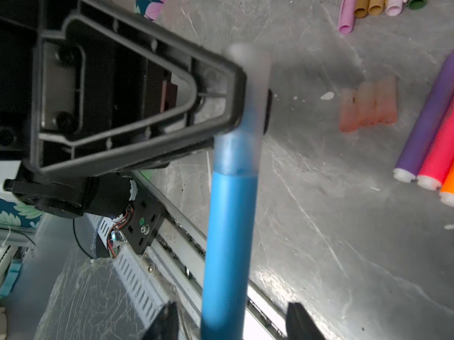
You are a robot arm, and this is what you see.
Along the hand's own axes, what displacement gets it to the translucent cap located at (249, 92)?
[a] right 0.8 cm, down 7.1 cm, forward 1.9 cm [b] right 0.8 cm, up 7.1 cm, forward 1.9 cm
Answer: b
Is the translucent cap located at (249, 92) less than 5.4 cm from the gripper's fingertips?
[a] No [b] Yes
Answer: a
